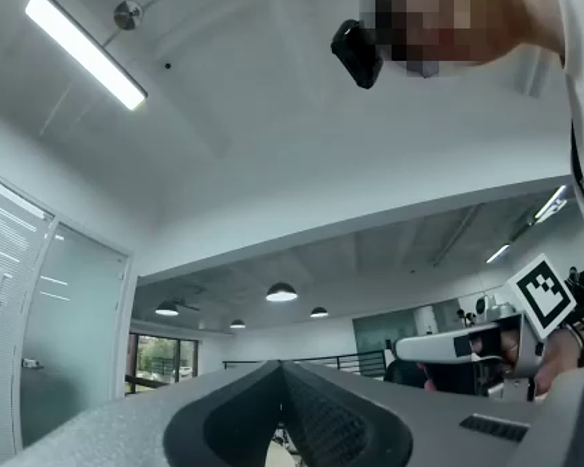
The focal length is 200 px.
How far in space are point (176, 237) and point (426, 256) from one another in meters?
6.793

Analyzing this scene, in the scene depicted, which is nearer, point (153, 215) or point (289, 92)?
point (289, 92)

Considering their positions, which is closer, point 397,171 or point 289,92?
point 397,171

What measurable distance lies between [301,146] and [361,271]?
5252 mm

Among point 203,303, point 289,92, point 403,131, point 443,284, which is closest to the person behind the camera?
point 403,131

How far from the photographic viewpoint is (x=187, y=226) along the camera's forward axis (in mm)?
2176

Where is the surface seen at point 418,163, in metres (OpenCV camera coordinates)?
(1.067, -0.620, 1.599)

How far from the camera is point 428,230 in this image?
189.77 inches

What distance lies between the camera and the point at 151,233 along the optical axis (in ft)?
7.828

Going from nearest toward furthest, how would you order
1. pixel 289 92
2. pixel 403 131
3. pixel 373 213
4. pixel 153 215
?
pixel 373 213 < pixel 403 131 < pixel 289 92 < pixel 153 215

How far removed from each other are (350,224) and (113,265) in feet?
8.163

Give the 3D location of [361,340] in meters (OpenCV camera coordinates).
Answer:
(2.370, 3.517, 6.106)

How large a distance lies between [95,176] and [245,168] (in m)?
1.795

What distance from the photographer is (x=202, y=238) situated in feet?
6.480

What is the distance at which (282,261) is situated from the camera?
16.927 ft

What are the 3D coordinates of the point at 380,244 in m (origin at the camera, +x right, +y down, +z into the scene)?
(2.311, 0.248, 5.187)

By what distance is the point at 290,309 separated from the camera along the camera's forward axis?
690.4 cm

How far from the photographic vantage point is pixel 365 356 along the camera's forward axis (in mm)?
5792

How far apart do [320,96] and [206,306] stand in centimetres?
535.1

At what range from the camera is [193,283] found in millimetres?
5577

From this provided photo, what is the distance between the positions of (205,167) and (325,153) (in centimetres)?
166.5

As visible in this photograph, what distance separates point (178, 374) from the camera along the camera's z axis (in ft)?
16.940
